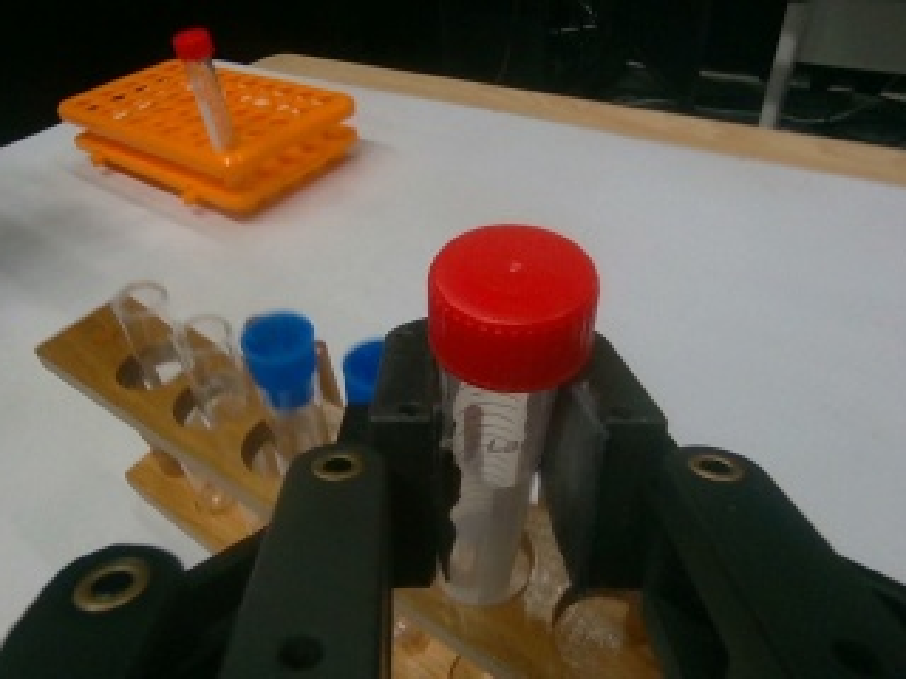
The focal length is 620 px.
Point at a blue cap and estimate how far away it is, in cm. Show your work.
Pixel: (278, 332)
Edges: (274, 315), (286, 408)
Span in pixels = √((286 - 274)² + (408 - 315)²) = 94 px
Physical span ≈ 2.1 cm
Depth = focal length · physical span / span in pixels = 620 · 2.1 / 94 = 13.9 cm
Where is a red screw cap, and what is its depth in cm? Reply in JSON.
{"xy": [191, 41], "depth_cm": 35.3}
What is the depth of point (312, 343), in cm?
13.4
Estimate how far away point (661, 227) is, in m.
0.366
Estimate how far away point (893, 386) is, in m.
0.259
